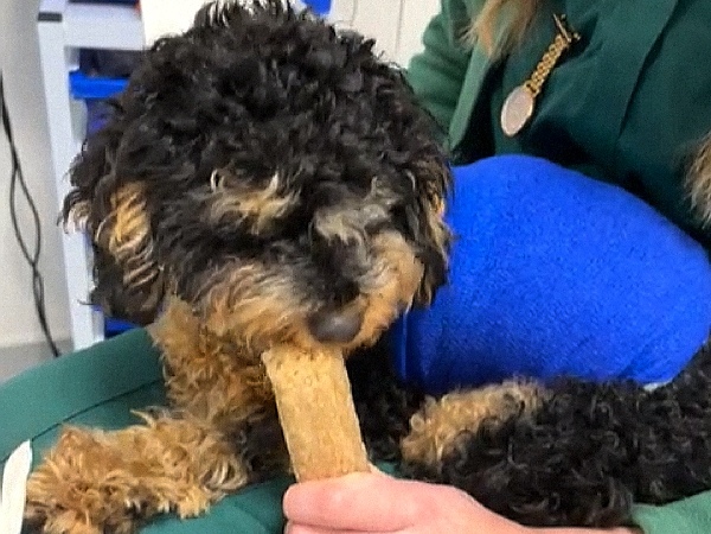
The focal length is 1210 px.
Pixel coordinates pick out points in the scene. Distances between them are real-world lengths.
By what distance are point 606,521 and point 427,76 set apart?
2.05ft

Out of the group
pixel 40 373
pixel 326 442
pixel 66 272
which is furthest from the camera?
pixel 66 272

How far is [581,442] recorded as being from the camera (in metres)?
0.86

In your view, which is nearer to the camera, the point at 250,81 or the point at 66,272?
the point at 250,81

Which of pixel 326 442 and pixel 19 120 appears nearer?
pixel 326 442

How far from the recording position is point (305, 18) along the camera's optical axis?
878 mm

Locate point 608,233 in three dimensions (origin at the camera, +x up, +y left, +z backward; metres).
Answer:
(0.03, -0.19, -0.91)

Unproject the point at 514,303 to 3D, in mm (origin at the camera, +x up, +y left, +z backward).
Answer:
(-27, -118, -899)

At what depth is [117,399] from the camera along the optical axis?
1058 mm

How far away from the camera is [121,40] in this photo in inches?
60.4

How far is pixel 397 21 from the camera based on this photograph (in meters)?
2.02

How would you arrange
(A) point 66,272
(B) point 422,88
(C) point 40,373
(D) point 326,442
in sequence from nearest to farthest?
(D) point 326,442
(C) point 40,373
(B) point 422,88
(A) point 66,272

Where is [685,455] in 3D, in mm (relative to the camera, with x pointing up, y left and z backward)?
(-134, -235, -867)

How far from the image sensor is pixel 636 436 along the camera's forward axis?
86 cm

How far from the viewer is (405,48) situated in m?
2.04

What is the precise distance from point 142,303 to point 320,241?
15 centimetres

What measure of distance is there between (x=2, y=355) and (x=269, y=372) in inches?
57.5

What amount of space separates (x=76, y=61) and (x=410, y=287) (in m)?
0.95

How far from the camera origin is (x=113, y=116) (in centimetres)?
85

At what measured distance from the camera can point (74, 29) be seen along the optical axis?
154 centimetres

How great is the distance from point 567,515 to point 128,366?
0.43 meters

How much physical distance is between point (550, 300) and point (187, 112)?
30 centimetres

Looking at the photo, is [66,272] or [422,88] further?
[66,272]
